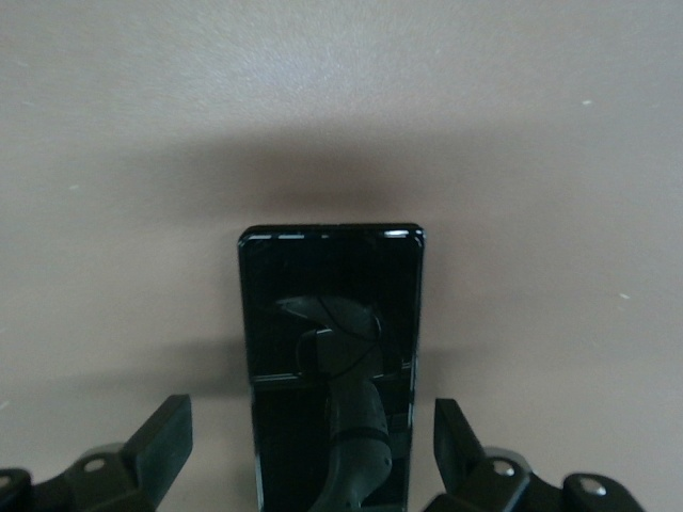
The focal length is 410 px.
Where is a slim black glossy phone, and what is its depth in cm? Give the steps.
Location: (331, 292)
Endpoints: (248, 368), (415, 368)
Span in the image = 415 - 248 = 167 px
Actual span ≈ 6.7 cm
Distance = focal length × actual span / span in the image = 410 × 6.7 / 167 = 16.4 cm
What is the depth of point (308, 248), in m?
0.151
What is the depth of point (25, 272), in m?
0.162
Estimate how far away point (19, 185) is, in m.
0.151
